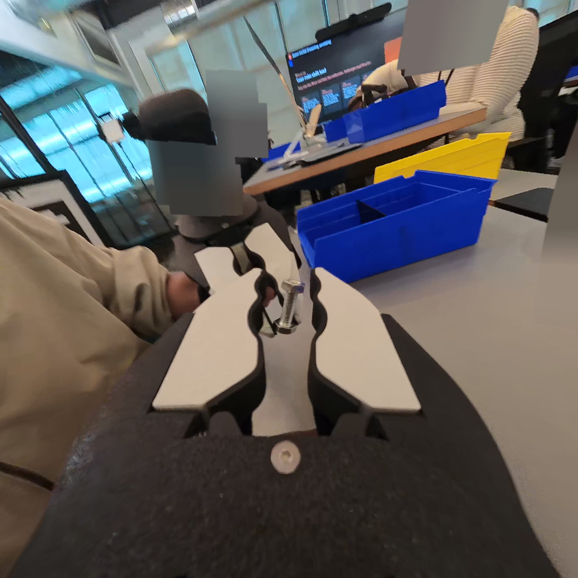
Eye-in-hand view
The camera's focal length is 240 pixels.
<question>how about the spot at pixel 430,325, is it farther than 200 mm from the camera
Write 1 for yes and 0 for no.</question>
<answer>1</answer>
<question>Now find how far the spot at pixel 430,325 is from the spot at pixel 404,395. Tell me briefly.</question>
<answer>They're about 276 mm apart.</answer>
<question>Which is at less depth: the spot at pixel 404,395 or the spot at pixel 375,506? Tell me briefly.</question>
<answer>The spot at pixel 375,506 is nearer the lens.</answer>
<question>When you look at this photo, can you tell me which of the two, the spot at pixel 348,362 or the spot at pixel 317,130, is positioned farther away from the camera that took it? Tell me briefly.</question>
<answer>The spot at pixel 317,130 is the farther one.</answer>
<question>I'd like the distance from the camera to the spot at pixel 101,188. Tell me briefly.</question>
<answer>Roughly 4253 mm.</answer>
